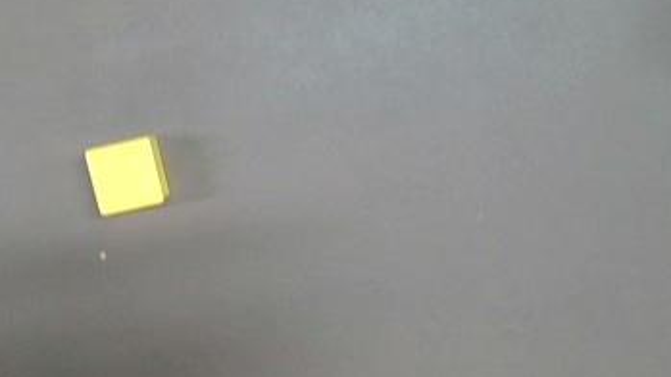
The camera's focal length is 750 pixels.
Planning a pinch grasp: is the small bright yellow block near (127, 168) narrower than the 11 cm finger gap?
Yes.
The small bright yellow block near (127, 168) is how far from the camera? No need to be exact.
55 cm.
